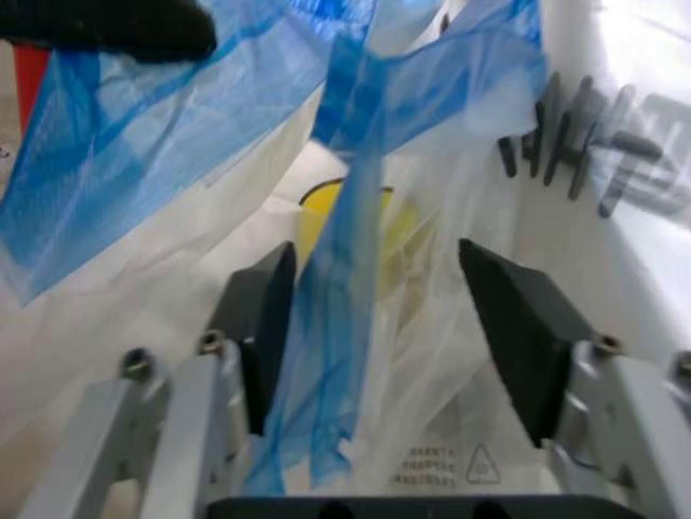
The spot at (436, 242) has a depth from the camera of 22.6 cm.
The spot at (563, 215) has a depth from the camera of 18.2 cm.
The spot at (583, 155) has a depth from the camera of 17.2 cm.
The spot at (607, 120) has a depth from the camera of 16.6 cm.
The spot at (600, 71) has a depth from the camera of 16.9 cm.
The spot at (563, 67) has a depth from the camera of 18.1 cm.
